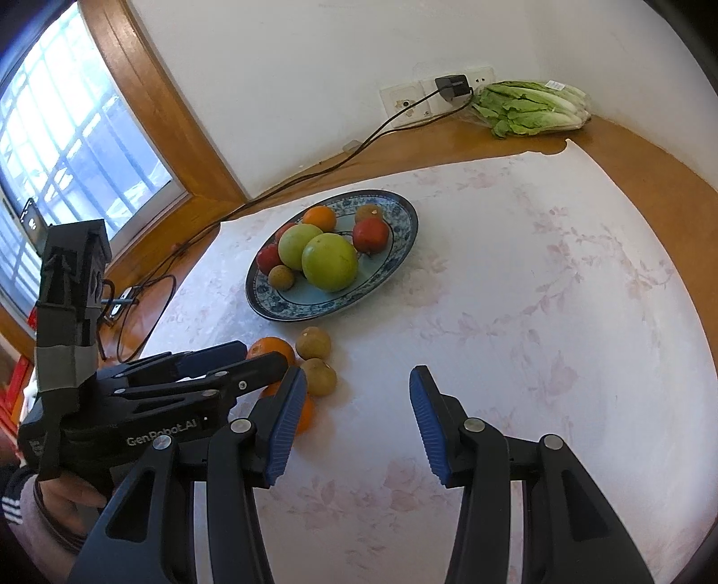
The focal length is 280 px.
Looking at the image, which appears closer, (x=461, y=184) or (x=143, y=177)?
(x=461, y=184)

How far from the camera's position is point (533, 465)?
0.200 ft

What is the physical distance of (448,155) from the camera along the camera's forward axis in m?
0.34

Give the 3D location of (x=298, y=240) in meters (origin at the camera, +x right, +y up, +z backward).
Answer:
(-0.053, 0.053, -0.232)

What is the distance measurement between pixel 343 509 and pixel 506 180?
322mm

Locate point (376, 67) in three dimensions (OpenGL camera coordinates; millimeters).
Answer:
(32, 447, -387)

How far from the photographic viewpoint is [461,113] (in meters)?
0.36

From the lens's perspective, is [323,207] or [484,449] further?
[323,207]

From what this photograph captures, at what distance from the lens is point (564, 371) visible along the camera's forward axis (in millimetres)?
122

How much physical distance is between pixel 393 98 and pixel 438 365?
1.686ft

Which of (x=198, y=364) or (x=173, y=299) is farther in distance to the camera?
(x=173, y=299)

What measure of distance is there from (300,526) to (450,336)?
15.2cm

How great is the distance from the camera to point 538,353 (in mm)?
137

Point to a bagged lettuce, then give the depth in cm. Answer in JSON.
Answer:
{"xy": [530, 108], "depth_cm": 28.5}

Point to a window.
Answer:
(67, 148)

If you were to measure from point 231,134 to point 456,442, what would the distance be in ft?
1.88

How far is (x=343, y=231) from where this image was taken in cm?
28.3

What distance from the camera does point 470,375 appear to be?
14.8 cm

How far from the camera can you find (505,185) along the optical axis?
24.1cm

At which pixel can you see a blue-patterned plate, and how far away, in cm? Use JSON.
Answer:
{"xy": [331, 307], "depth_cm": 21.2}
